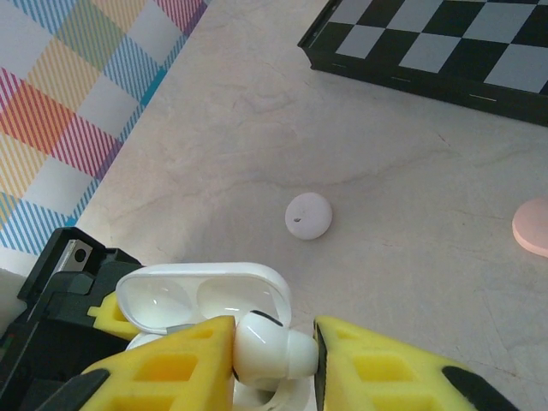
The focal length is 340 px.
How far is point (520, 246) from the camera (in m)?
0.254
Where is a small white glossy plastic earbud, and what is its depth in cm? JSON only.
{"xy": [267, 344], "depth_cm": 8.0}
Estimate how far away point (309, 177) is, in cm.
37.7
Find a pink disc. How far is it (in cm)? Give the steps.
Location: (533, 227)
Edges: (530, 200), (530, 251)
Span in the image = 251 - 200 = 51 px
Physical span ≈ 3.6 cm
Depth = focal length × physical span / span in the image = 340 × 3.6 / 51 = 24.0 cm
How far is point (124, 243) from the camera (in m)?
0.501
